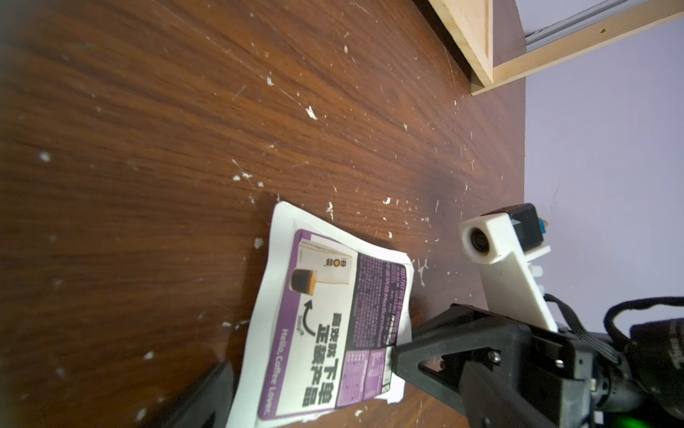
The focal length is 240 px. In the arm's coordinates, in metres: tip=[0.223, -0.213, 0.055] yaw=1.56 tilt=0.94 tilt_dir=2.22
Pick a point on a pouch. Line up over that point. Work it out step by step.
Pouch: at (325, 318)
Where the gripper would land: (307, 350)
Gap right in the picture ≈ 0.010 m
Gap up in the picture ≈ 0.011 m
Picture right, in the arm's axes = (cos(yaw), sin(yaw)) = (cos(1.56), sin(1.56)) = (0.011, 1.000)
Picture up, in the arm's axes = (-sin(yaw), cos(yaw)) = (-1.000, 0.011)
Move = gap right · picture right + gap up · picture up = 0.010 · (0.011, 1.000) + 0.011 · (-1.000, 0.011) = (-0.011, 0.010) m
Target = tip + move = (0.223, -0.213) + (-0.011, 0.010) = (0.212, -0.203) m
Distance to move = √((-0.011)² + 0.010²) = 0.015 m
Lined up already (within 0.02 m)? 0.015 < 0.02, so yes
